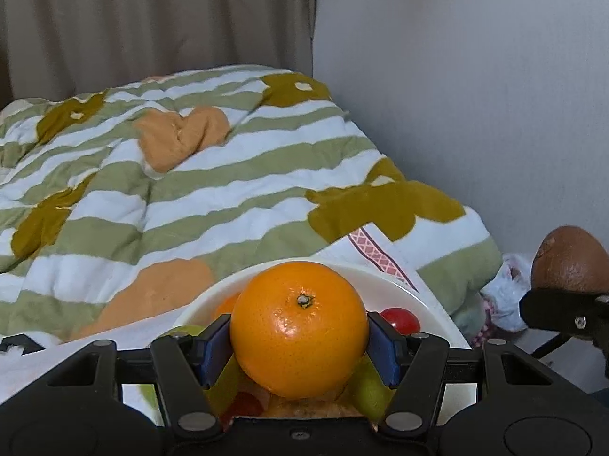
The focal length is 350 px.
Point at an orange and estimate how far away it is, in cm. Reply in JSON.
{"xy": [300, 328], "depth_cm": 12.0}
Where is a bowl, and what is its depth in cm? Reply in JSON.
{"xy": [381, 292], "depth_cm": 24.6}
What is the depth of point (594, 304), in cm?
10.2
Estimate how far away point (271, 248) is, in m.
0.47
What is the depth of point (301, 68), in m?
1.17
